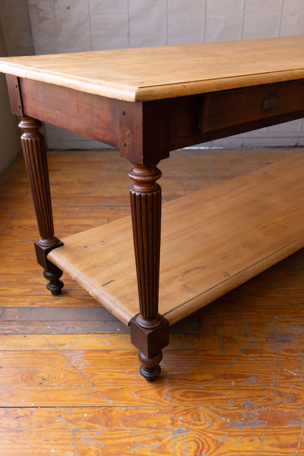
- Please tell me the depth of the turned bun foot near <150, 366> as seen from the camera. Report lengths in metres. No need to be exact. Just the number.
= 1.6
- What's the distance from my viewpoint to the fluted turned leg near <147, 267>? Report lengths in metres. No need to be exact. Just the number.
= 1.5
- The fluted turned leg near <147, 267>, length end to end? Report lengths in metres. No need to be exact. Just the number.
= 0.6
